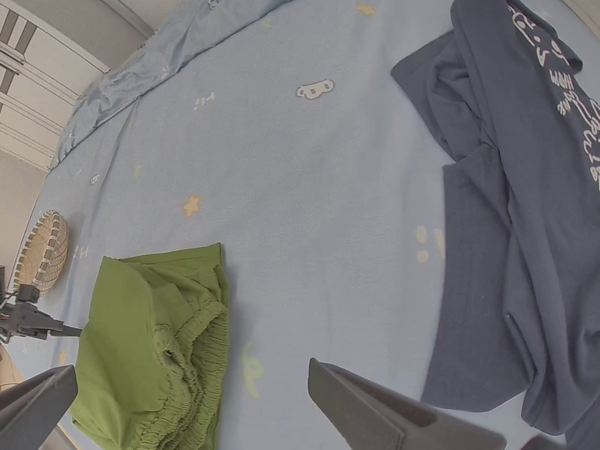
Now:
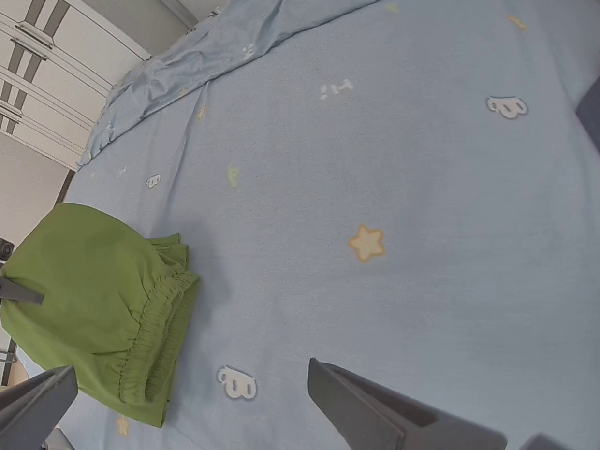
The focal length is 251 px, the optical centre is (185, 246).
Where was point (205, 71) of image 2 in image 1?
[137, 88]
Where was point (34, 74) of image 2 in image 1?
[8, 87]
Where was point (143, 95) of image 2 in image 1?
[95, 109]
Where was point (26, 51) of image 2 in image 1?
[0, 67]
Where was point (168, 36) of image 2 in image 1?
[127, 50]
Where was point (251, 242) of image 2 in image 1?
[137, 215]
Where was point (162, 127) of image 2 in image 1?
[106, 136]
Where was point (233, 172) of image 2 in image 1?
[137, 169]
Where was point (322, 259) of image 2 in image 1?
[168, 219]
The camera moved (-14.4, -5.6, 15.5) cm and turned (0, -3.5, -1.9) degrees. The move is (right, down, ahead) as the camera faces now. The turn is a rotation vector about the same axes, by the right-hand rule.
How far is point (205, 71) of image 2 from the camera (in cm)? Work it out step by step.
Match in image 1: (137, 88)
Lens distortion: too large to triangulate
Depth ≈ 56.2 cm
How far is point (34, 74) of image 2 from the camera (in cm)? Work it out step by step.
Match in image 1: (8, 87)
Lens distortion: too large to triangulate
Depth ≈ 121.9 cm
